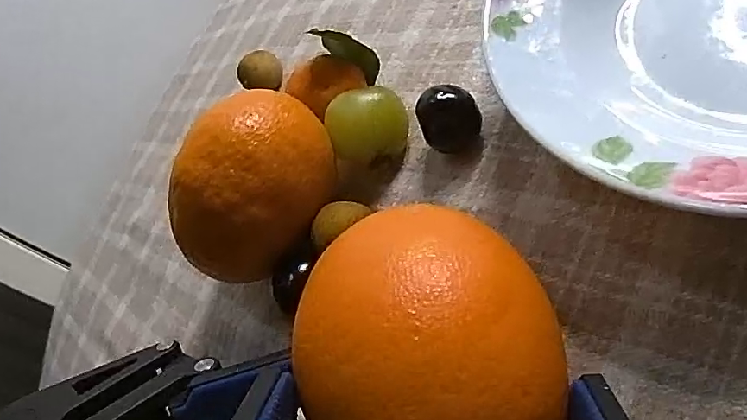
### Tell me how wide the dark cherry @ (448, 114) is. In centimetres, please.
The dark cherry @ (448, 114): about 2.2 cm.

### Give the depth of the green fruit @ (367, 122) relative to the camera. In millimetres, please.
Approximately 198 mm.

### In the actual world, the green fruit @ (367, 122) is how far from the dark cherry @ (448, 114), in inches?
Approximately 1.3 in.

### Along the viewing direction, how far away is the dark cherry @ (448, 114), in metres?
That's 0.183 m.

